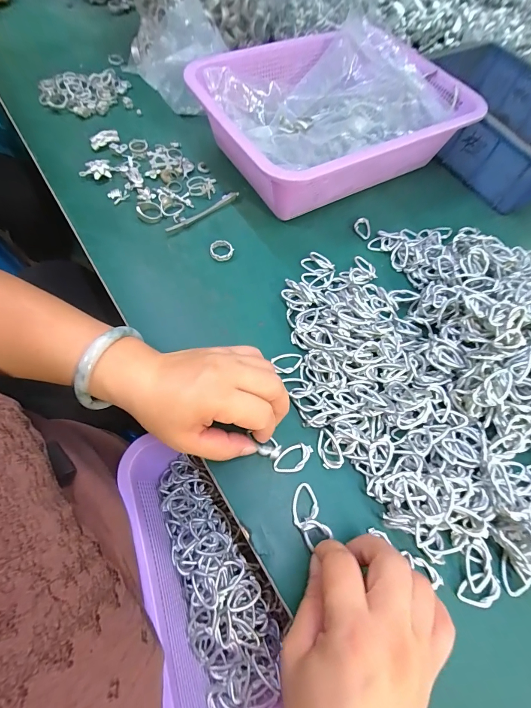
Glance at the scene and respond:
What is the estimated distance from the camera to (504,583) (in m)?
0.23

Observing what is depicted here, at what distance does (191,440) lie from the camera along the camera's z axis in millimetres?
223

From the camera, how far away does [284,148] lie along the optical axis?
377mm

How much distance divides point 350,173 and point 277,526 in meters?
0.34

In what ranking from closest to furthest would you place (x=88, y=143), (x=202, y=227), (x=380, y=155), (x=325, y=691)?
(x=325, y=691) < (x=380, y=155) < (x=202, y=227) < (x=88, y=143)

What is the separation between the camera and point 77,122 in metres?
0.42

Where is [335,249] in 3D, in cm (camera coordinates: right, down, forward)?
(8.0, -11.9, 35.6)

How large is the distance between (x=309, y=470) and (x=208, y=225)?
0.28m

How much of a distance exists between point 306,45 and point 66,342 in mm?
470

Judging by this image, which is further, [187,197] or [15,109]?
[15,109]

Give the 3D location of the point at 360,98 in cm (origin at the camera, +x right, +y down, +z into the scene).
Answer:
(11.6, -31.2, 38.3)

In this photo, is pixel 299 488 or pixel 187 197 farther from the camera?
pixel 187 197

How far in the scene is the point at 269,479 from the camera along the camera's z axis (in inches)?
9.80

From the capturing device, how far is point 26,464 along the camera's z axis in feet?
0.57

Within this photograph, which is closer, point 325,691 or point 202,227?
point 325,691

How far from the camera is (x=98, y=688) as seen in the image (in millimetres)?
131

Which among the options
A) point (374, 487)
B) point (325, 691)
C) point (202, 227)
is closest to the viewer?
point (325, 691)

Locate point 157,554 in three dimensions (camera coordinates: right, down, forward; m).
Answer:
(-0.097, 0.181, 0.283)

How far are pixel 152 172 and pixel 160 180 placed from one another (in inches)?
0.63

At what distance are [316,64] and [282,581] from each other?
56.9cm

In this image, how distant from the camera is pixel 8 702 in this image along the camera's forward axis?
10.9 centimetres

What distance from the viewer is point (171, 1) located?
41.7 centimetres

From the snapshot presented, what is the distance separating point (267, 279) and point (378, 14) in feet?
2.18
